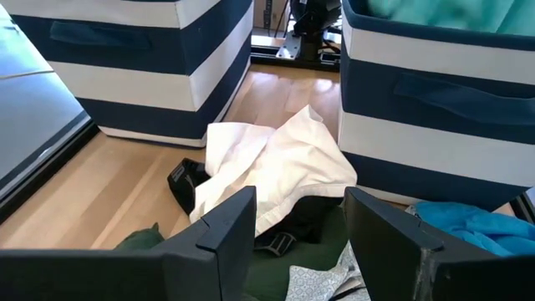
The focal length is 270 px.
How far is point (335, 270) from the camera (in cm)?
29.7
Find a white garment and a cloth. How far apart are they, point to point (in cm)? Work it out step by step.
White garment: pixel (287, 160), depth ≈ 34.1 cm
Cloth: pixel (500, 233), depth ≈ 31.1 cm
Gap across the image ≈ 26.0 cm
Depth gap = 34.1 − 31.1 = 3.0 cm
Total distance = √(gap across the image² + depth gap²) = √(26.0² + 3.0²) = 26.2 cm
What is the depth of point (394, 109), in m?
0.282
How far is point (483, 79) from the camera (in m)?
0.232
